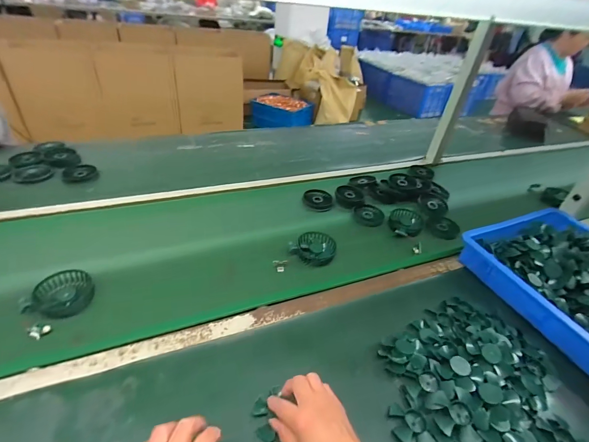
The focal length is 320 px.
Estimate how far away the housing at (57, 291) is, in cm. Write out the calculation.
Opposite edges: (22, 302), (90, 302)
Real span ≈ 11.8 cm
Span in pixels = 90 − 22 = 68 px
Depth = focal length × real span / span in pixels = 320 × 11.8 / 68 = 55.5 cm
